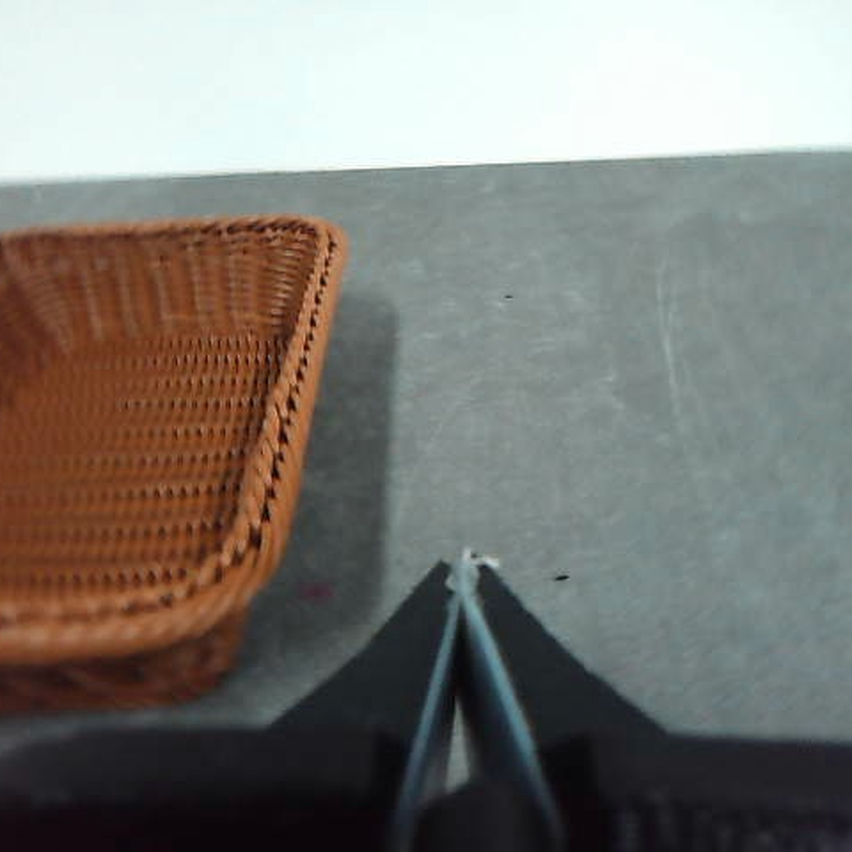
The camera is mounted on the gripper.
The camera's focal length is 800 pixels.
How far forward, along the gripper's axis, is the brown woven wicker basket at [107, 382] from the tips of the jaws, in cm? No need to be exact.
26cm.
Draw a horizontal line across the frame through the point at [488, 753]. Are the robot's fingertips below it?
No.
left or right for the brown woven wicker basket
Left.
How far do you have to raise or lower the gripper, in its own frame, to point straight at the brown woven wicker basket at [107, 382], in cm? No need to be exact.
Down by 5cm.
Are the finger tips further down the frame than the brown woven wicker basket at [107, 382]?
Yes.
